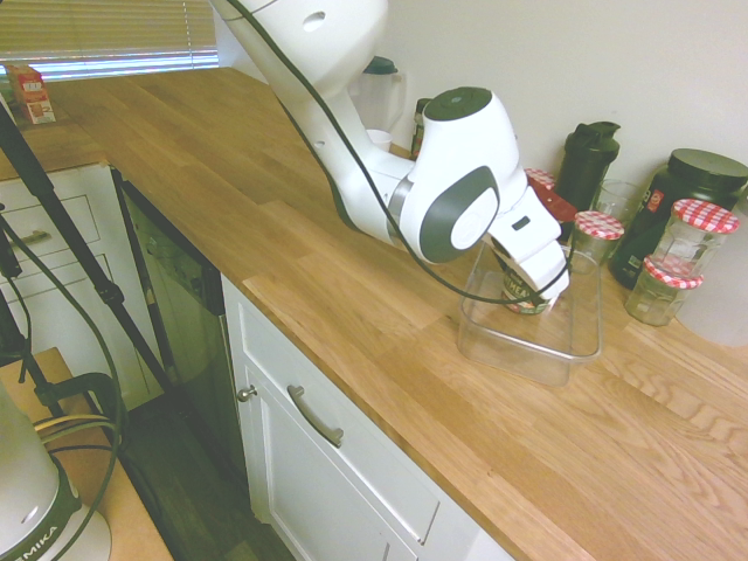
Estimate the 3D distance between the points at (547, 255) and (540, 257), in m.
0.008
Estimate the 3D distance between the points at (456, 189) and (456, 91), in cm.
10.7
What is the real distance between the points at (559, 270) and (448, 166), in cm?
19.5
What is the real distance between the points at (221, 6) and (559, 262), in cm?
41.6
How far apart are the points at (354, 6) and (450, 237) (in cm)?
22.3
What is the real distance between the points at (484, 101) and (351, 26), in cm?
18.4
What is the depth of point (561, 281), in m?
0.542
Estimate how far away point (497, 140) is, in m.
0.454
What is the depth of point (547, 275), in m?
0.529
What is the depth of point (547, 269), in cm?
52.5
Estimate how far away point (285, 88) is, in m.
0.342
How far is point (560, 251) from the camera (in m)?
0.520
